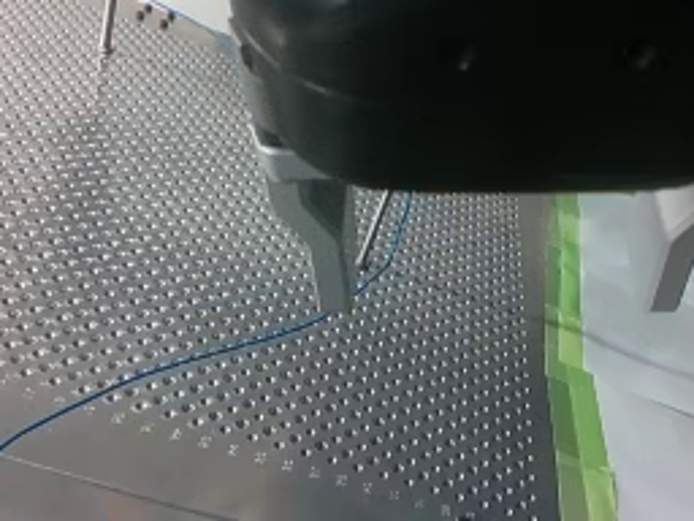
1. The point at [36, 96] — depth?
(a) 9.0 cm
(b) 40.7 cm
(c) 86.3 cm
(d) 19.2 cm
c
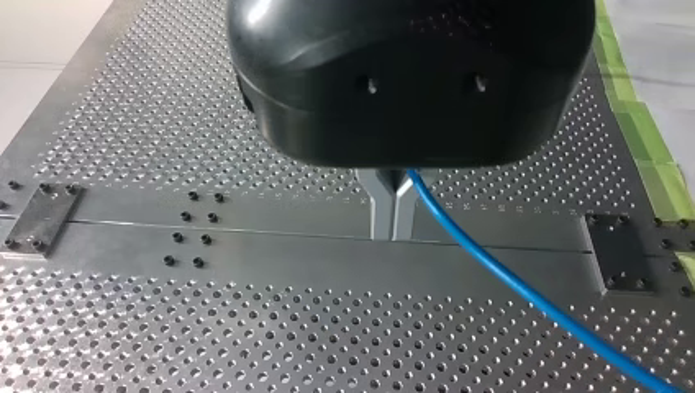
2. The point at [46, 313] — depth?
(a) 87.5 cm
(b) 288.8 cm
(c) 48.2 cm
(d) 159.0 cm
c
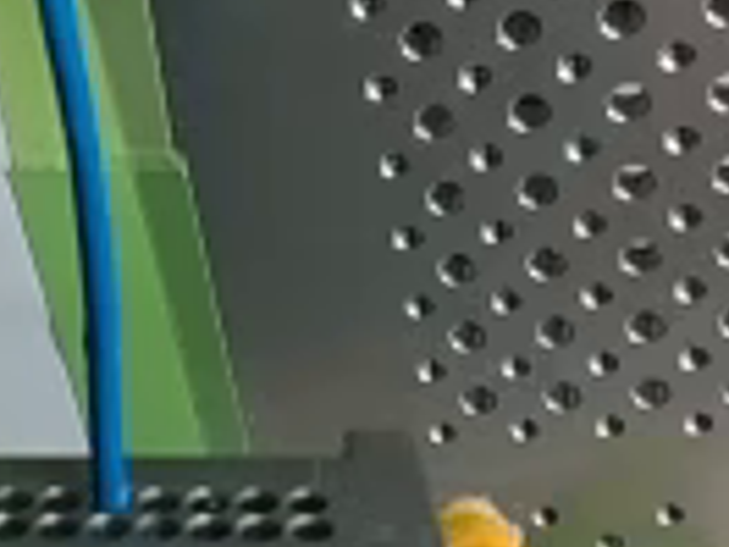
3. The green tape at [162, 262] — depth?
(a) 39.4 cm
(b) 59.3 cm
a
